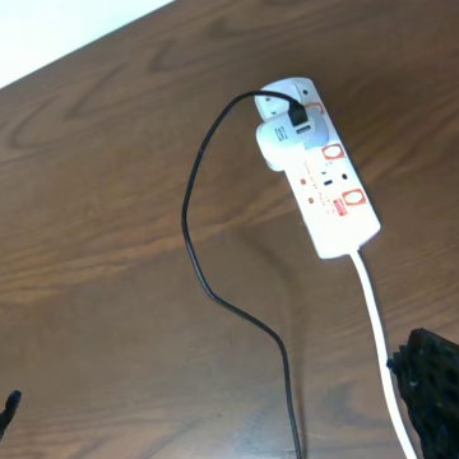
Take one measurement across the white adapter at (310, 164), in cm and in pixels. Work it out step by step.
True size ≈ 20.5 cm
Edge pixels: (270, 84), (354, 251)
Size in pixels = √((354 - 270)² + (251 - 84)²) = 187 px
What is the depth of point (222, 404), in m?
0.426
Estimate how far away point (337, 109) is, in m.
0.467
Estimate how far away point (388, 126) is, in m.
0.444
